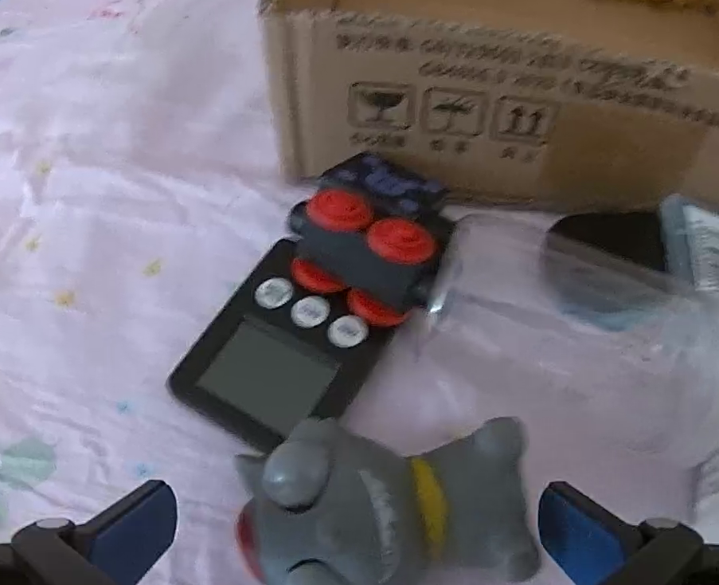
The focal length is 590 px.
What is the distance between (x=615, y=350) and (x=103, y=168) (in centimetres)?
20.6

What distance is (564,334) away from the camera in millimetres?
146

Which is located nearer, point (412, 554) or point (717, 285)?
point (412, 554)

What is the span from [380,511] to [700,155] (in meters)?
0.165

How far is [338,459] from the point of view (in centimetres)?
12.8

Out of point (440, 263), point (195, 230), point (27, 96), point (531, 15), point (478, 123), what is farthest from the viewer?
point (531, 15)

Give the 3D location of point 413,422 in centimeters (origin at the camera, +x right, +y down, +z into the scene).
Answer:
(1.6, 3.9, 17.5)

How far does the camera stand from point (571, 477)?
164mm

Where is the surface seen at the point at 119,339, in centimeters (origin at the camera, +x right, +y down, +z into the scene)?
(-8.1, 1.5, 18.9)

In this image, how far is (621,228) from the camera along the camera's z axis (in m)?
0.206

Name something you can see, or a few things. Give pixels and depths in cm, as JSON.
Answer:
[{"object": "counter", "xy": [7, 171], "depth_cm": 23.2}, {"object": "grey toy dog", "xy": [381, 530], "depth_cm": 11.9}]

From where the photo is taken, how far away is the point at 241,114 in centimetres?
25.1

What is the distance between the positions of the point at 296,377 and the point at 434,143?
0.306 ft

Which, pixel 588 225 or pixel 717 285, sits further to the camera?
pixel 588 225

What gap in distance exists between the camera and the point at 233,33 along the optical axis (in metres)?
0.290

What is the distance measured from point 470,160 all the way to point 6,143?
0.213 m

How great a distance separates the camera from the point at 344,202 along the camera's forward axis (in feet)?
0.570

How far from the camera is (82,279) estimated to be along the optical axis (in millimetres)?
201
